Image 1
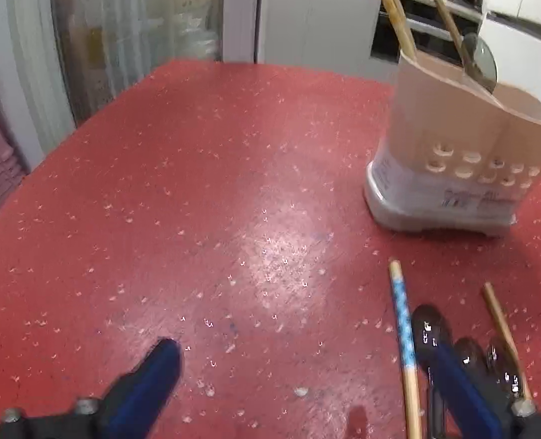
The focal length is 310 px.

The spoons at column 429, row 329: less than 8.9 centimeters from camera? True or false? False
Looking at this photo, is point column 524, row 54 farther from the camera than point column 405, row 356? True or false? True
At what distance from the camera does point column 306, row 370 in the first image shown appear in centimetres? 16.4 centimeters
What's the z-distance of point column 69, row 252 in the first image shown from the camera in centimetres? 22.2 centimeters
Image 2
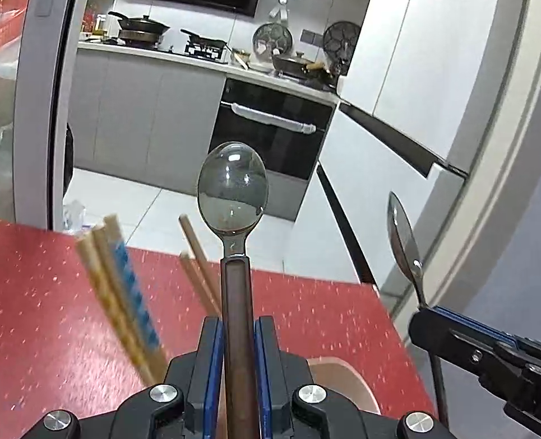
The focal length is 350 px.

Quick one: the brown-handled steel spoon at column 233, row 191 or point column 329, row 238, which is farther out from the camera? Point column 329, row 238
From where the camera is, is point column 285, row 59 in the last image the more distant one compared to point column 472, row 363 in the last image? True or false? True
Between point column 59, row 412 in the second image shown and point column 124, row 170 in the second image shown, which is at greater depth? Point column 124, row 170 in the second image shown
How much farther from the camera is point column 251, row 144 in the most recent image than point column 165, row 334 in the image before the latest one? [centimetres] 167.3 centimeters
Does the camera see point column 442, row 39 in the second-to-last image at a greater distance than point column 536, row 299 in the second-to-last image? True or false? True
